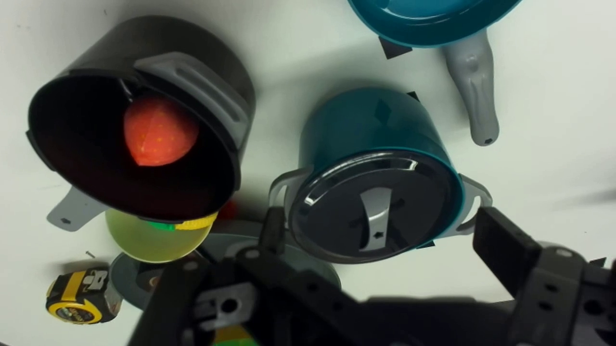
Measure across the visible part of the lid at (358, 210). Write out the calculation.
Physical size ≈ 11.2 cm
Edges: (291, 230), (459, 180)
Apparent size = √((459 − 291)² + (230 − 180)²) = 175 px
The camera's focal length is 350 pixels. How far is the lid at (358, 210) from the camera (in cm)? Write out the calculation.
Distance from the camera = focal length × physical size ÷ apparent size = 350 × 11.2 ÷ 175 = 22.4 cm
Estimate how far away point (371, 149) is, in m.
0.199
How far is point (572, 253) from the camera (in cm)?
11.5
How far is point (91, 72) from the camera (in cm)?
15.8
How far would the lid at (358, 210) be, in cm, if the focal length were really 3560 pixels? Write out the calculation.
Distance from the camera = focal length × physical size ÷ apparent size = 3560 × 11.2 ÷ 175 = 227.8 cm
